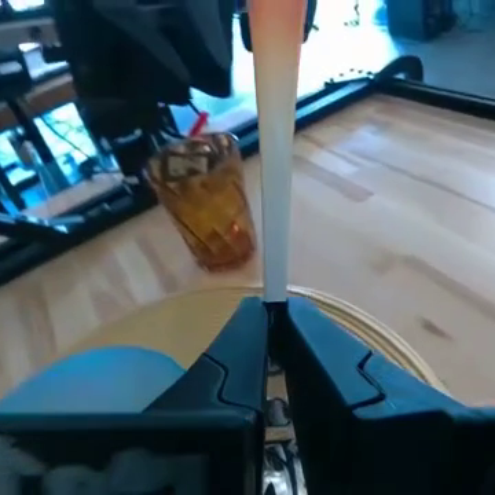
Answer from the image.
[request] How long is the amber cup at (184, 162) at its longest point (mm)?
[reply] About 130 mm.
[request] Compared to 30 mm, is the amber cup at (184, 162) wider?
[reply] yes
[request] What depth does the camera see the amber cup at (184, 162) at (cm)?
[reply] 42.4 cm.
